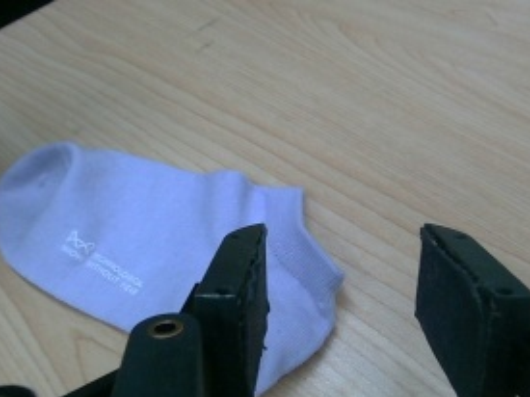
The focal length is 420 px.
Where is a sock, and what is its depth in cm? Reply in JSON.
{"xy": [114, 222], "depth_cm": 19.3}
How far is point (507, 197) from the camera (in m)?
0.18
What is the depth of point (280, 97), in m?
0.24
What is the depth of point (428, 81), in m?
0.23
